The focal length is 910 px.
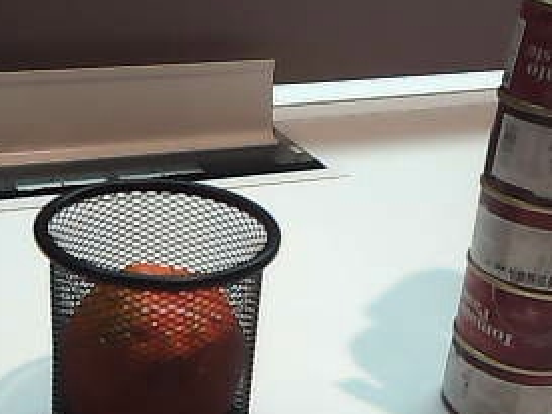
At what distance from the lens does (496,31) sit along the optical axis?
851mm

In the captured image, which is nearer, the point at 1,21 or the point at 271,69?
the point at 1,21

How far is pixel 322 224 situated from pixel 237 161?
113 mm

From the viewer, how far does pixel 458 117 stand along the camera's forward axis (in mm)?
800

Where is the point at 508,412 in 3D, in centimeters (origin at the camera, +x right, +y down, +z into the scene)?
(9.7, 8.6, 38.7)

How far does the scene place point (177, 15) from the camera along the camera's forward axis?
0.712m

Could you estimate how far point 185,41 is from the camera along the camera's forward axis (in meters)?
0.724

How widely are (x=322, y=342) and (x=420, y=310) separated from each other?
0.068 metres

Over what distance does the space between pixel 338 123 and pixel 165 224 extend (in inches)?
16.33

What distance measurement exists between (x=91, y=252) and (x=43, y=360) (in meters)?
0.084

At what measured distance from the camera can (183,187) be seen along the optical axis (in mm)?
364

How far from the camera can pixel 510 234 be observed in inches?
14.20

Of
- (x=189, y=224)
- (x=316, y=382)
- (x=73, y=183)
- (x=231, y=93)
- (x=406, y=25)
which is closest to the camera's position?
(x=189, y=224)

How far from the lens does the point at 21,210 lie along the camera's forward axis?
55.7cm

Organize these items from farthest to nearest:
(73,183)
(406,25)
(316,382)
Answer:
(406,25)
(73,183)
(316,382)

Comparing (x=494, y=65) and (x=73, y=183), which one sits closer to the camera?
(x=73, y=183)

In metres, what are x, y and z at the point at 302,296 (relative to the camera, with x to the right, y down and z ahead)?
(0.014, 0.048, 0.490)

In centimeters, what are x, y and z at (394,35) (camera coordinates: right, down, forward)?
(10.1, -14.7, 80.6)

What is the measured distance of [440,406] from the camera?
410 millimetres

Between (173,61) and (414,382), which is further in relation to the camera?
(173,61)

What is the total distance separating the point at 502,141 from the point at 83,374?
18.0 centimetres

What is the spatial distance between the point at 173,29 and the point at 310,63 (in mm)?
128

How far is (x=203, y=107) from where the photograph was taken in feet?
2.321
